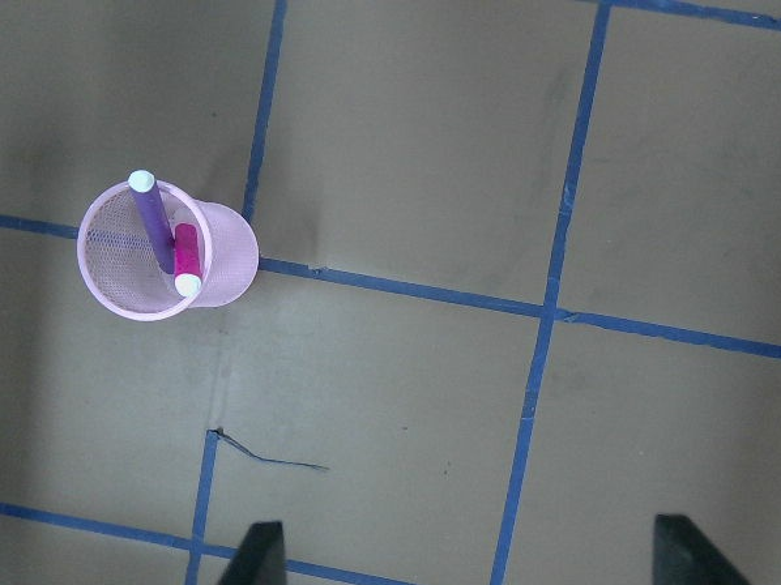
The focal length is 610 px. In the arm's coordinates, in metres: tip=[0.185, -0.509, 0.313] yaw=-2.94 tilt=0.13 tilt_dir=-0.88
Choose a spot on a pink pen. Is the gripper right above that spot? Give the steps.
Pink pen: pixel (187, 253)
Where the gripper would land: (463, 387)
Error right in the picture: about -0.177 m
Error up in the picture: about 0.102 m
Picture right, in the arm's axes = (cos(yaw), sin(yaw)) = (cos(-2.94), sin(-2.94)) = (-0.980, -0.200)
Picture up, in the arm's axes = (-sin(yaw), cos(yaw)) = (0.200, -0.980)
Move = error right * picture right + error up * picture up = -0.177 * (-0.980, -0.200) + 0.102 * (0.200, -0.980) = (0.194, -0.065) m
Target = tip + move = (0.185, -0.509) + (0.194, -0.065) = (0.379, -0.574) m
Distance to move = sqrt(0.194^2 + (-0.065)^2) = 0.205 m
Lined up (within 0.02 m)? 0.205 >= 0.02, so no
